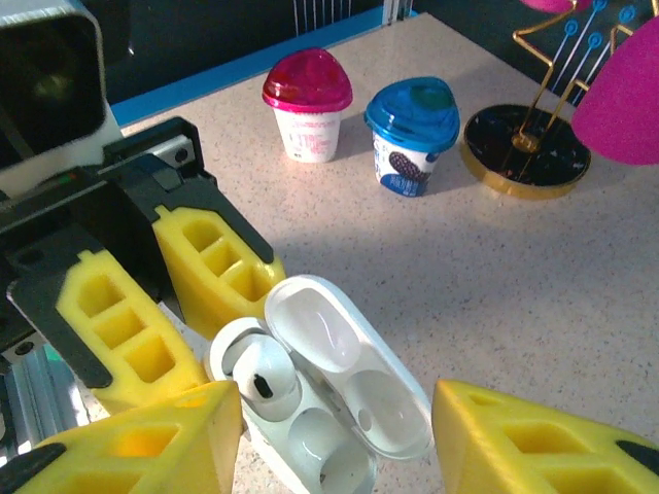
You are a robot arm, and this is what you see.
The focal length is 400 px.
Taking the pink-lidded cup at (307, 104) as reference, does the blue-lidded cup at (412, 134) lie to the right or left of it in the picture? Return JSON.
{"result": "right"}
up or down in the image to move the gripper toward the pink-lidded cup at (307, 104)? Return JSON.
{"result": "up"}
